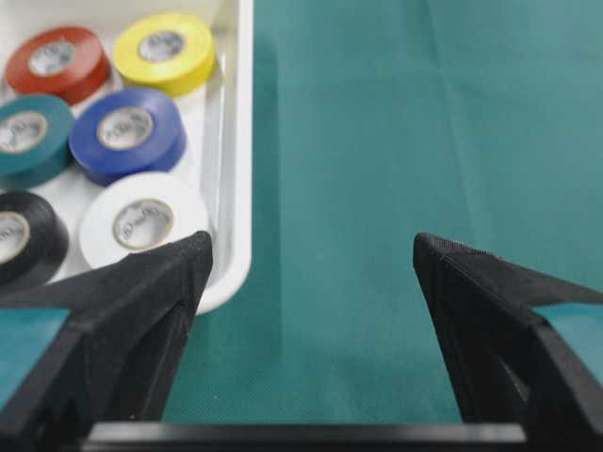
Question: How wide does the blue roll seen at (130, 132) measure?
A: 3.5 cm
B: 7.4 cm
Answer: B

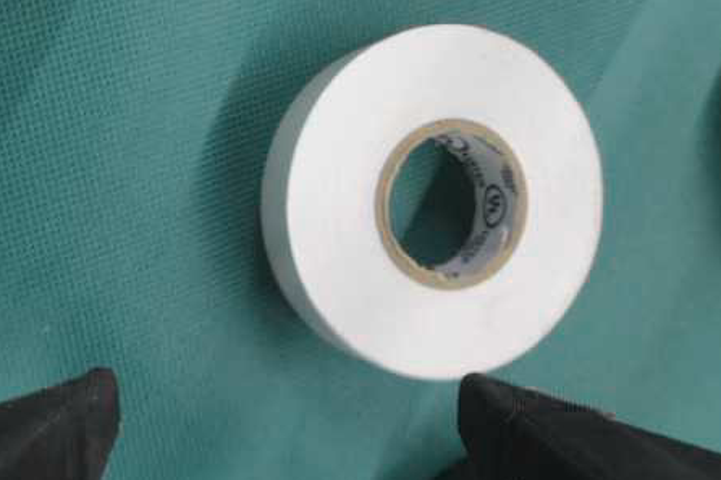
Question: How wide does the white roll seen at (458, 86) measure?
A: 21.8 cm
B: 4.6 cm
C: 7.8 cm
D: 13.0 cm
Answer: C

